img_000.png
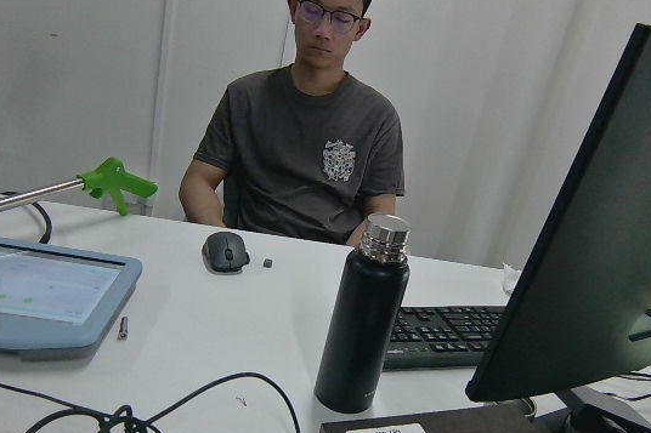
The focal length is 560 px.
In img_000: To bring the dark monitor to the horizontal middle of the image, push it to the left.
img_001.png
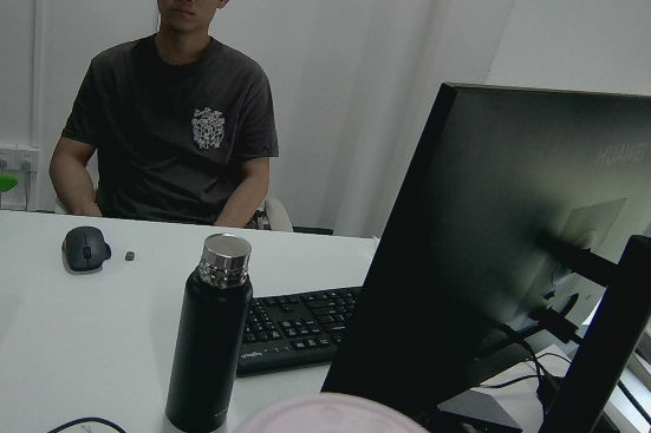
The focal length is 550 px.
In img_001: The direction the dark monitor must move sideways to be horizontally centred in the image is left.
